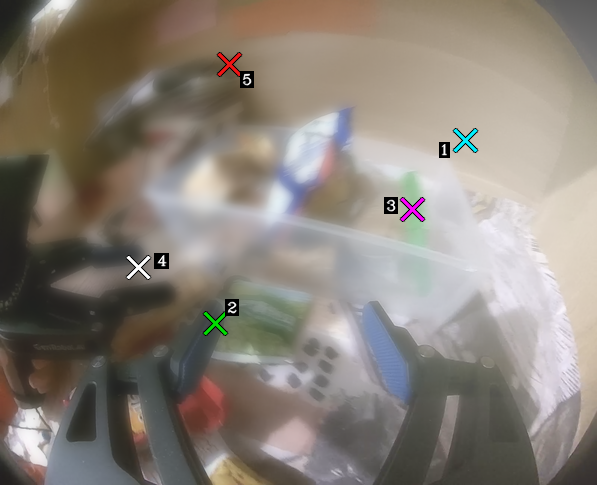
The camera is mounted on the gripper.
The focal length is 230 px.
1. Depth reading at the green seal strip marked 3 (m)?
Maybe 0.114 m.
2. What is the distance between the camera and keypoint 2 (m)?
Around 0.099 m.
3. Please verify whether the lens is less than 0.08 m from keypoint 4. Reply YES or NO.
NO
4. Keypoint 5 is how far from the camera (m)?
Roughly 0.268 m from the viewpoint.
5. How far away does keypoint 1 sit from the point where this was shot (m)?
Roughly 0.221 m from the viewpoint.
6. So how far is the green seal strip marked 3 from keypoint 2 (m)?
Just about 0.117 m.
